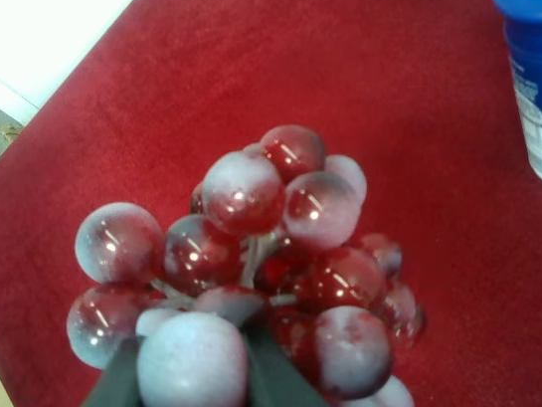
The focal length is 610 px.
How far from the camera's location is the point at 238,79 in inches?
23.31

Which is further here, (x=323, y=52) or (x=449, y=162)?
(x=323, y=52)

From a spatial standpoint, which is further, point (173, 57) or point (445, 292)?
point (173, 57)

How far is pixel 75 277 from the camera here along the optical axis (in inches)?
22.89

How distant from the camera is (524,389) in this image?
36.3cm

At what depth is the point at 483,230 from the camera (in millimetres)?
416

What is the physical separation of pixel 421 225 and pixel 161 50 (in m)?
0.37

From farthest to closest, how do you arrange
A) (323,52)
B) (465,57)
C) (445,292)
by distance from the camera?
(323,52) > (465,57) > (445,292)

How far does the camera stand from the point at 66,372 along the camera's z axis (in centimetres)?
53.5

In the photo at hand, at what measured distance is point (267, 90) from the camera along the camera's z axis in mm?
568

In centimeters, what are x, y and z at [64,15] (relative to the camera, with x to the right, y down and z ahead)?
(-23.7, -21.5, 71.4)

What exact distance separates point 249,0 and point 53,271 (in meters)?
0.33

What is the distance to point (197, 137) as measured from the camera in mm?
585

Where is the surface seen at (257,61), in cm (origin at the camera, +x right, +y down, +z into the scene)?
(-1.3, -13.6, 59.0)

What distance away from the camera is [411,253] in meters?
0.43

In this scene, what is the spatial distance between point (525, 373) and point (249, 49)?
0.39 m

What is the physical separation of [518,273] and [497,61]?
168 millimetres

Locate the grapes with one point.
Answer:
[261,247]
